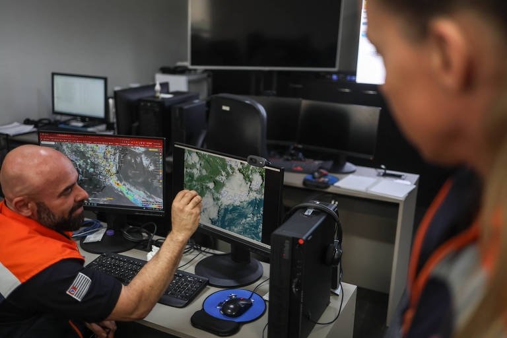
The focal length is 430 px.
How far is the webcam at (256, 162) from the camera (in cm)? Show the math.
Edge pixels: (246, 157), (270, 163)
Physical size across the line of sight ≈ 8.1 cm
Size in pixels = sqrt((270 - 246)^2 + (163 - 157)^2) = 25 px
Distance from the camera = focal length * physical size / size in pixels = 430 * 8.1 / 25 = 139.3 cm
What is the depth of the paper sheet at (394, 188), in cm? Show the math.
Edge pixels: (367, 191), (415, 185)
Physical size across the line of sight ≈ 30.1 cm
Size in pixels = sqrt((415 - 367)^2 + (191 - 185)^2) = 48 px
Distance from the camera = focal length * physical size / size in pixels = 430 * 30.1 / 48 = 269.6 cm
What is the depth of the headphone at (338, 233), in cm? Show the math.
Edge pixels: (289, 210), (341, 266)
Physical size across the line of sight ≈ 24.8 cm
Size in pixels = sqrt((341 - 289)^2 + (266 - 210)^2) = 76 px
Distance from the camera = focal length * physical size / size in pixels = 430 * 24.8 / 76 = 140.3 cm
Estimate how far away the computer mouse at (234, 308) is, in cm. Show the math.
Edge pixels: (220, 306), (252, 305)
Physical size across the line of sight ≈ 10.4 cm
Size in pixels = sqrt((252 - 220)^2 + (306 - 305)^2) = 32 px
Distance from the camera = focal length * physical size / size in pixels = 430 * 10.4 / 32 = 139.8 cm
